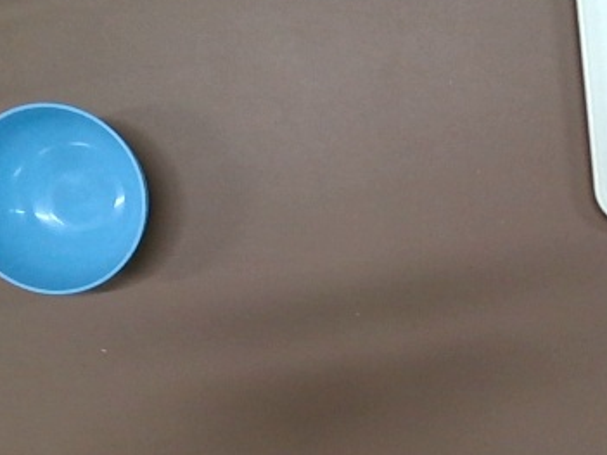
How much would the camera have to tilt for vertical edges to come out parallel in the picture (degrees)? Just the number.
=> 83
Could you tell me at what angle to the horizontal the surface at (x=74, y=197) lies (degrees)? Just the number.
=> 5
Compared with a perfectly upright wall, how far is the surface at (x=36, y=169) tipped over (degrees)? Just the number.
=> 64
